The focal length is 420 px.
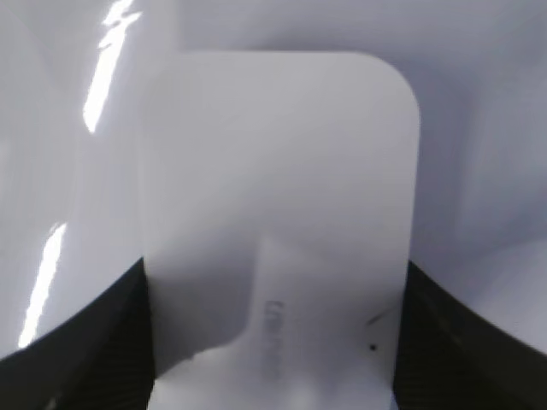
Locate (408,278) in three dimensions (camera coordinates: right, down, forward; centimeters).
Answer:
(3.1, 2.1, 9.8)

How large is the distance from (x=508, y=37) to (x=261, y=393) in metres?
0.111

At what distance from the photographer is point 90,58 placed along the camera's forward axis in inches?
5.18

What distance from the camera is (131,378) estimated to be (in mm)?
88

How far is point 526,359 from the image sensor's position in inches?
2.66

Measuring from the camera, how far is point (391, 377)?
0.105 meters

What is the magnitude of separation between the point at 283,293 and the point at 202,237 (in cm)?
2.4

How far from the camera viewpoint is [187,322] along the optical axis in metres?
0.106

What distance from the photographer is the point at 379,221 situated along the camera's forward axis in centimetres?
9.4

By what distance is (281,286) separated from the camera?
101mm

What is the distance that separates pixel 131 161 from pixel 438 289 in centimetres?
10.2

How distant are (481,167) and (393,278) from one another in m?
0.046

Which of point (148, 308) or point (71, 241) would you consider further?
point (71, 241)

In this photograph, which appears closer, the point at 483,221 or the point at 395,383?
the point at 395,383

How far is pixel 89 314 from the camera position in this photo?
8.4 cm

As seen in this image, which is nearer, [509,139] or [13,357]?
[13,357]

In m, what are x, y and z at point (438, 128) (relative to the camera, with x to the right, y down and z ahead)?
(0.045, -0.017, 0.117)
